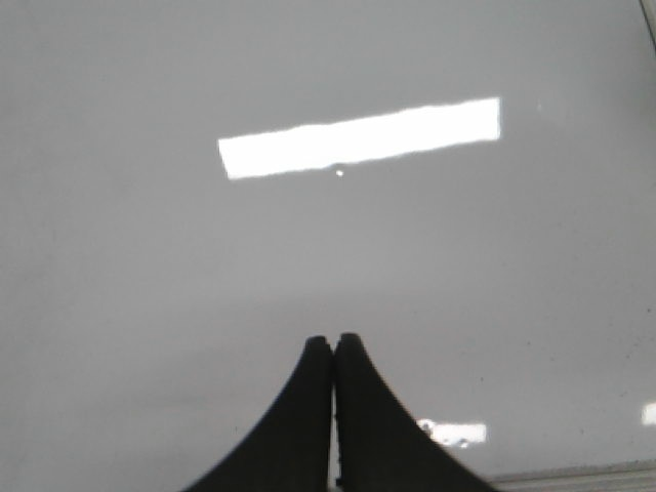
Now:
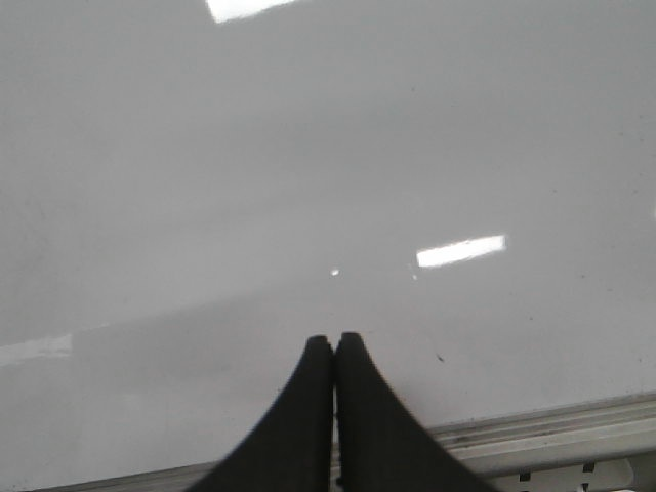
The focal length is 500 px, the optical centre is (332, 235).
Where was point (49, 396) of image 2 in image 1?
[7, 414]
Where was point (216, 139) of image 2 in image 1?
[223, 198]
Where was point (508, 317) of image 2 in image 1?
[462, 383]
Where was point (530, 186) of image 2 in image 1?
[485, 267]
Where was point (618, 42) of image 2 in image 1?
[557, 165]
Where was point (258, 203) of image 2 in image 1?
[249, 254]
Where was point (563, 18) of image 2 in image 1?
[513, 143]
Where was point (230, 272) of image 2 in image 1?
[211, 312]
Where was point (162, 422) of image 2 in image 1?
[112, 456]
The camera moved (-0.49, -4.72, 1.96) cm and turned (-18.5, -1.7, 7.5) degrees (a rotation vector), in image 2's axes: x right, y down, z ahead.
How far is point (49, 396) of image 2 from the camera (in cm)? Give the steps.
In image 1: (7, 414)
Lens distortion: small
Corrected for the turn = (7, 414) rotated by (18.5, 1.7, -7.5) degrees = (63, 280)
Parallax in y = 280 − 396 = -116 px
Pixels from centre = 280 − 235 = 45 px
Depth = (focal length × move down − pixels from centre × move ahead) ÷ parallax = (500 × (-4.72) − 45 × 1.96) ÷ (-116) = (-2360 − 88.2) ÷ (-116) = -2448.2 ÷ (-116) = 21.1 cm
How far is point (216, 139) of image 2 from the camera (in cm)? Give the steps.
In image 1: (223, 198)
Lens distortion: small
Corrected for the turn = (223, 198) rotated by (18.5, 1.7, -7.5) degrees = (216, 42)
Parallax in y = 42 − 139 = -97 px
Pixels from centre = 42 − 235 = -193 px
Depth = (focal length × move down − pixels from centre × move ahead) ÷ parallax = (500 × (-4.72) − (-193) × 1.96) ÷ (-97) = (-2360 − (-378.28)) ÷ (-97) = -1981.72 ÷ (-97) = 20.4 cm
